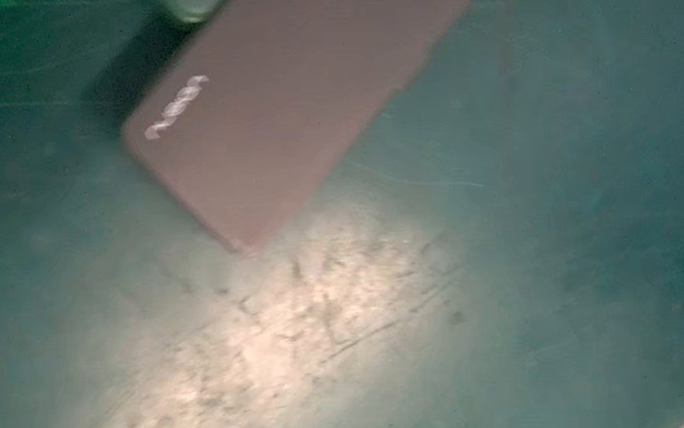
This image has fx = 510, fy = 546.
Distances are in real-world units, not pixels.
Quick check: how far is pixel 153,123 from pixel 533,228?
19.7 cm
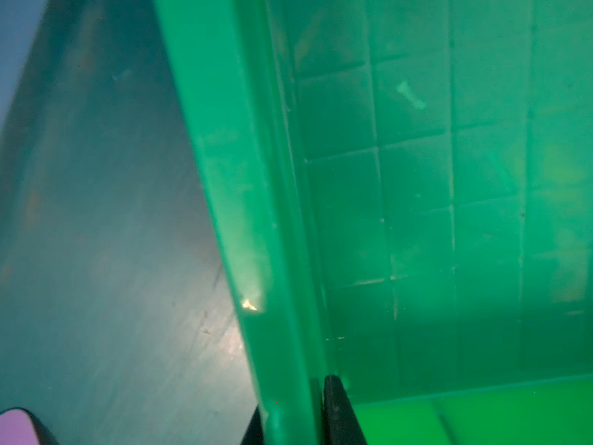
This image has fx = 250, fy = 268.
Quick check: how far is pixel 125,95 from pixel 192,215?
5.1 cm
